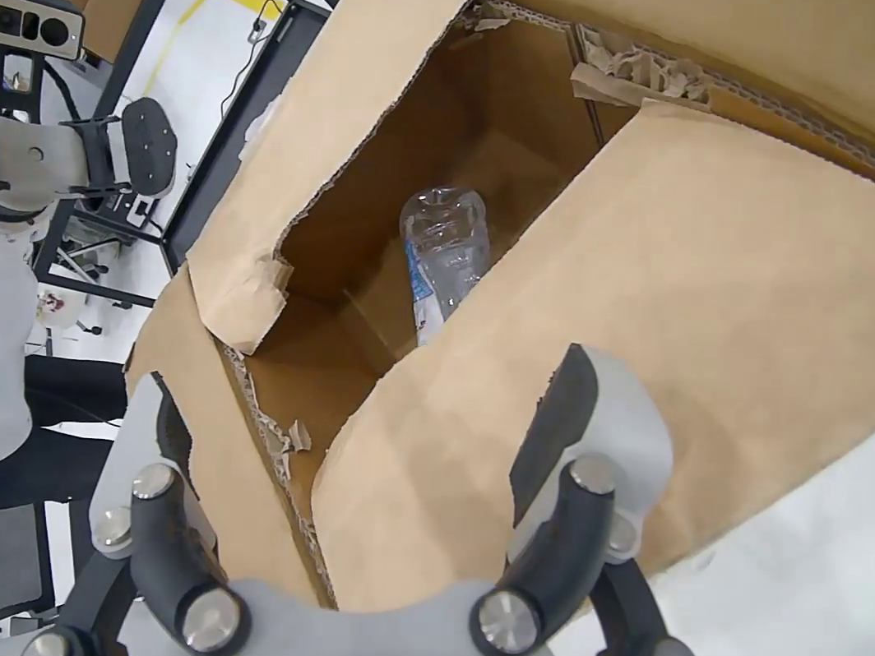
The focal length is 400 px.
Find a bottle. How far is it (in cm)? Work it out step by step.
Location: (441, 223)
Endpoints: (408, 269), (488, 257)
Size in the image = sqrt((488 - 408)^2 + (269 - 257)^2) = 81 px
Real size ≈ 6.0 cm
Depth = focal length * real size / size in the image = 400 * 6.0 / 81 = 29.6 cm
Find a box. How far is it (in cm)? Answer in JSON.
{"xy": [740, 268], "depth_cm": 10.1}
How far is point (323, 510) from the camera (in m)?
0.187
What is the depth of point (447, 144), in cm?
32.1
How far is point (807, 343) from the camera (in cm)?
8.9
